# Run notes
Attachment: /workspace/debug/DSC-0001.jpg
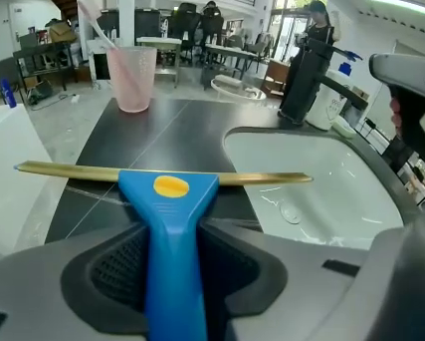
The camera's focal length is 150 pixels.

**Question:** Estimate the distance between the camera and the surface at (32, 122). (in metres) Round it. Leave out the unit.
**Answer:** 1.0

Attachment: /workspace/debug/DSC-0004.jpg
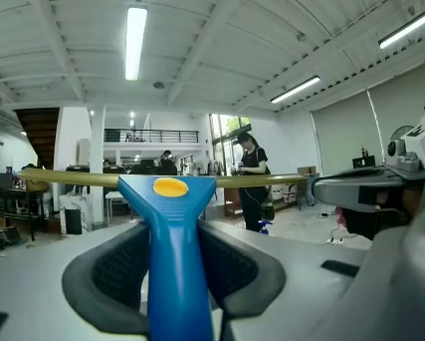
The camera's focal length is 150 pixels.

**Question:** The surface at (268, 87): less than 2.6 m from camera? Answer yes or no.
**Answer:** no

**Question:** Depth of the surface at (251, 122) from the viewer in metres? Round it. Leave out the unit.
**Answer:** 6.2

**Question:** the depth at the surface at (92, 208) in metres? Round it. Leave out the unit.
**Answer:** 2.3

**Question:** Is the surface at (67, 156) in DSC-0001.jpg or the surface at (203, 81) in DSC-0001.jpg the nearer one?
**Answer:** surface at (67, 156) in DSC-0001.jpg

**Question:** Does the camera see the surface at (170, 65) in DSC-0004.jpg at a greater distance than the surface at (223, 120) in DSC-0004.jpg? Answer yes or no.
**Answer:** no

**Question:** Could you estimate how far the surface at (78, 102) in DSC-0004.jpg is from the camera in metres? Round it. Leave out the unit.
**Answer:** 2.2

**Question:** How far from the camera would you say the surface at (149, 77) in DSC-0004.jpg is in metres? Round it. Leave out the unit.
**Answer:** 2.4

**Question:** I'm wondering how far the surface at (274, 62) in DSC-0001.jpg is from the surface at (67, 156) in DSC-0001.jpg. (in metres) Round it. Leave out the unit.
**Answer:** 3.8

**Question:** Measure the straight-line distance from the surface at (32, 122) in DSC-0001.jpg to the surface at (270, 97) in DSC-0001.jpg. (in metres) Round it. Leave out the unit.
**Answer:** 4.4

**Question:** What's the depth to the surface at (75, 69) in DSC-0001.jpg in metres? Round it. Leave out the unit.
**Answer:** 1.8

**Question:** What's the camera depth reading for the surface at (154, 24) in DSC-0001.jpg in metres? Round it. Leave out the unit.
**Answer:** 1.9

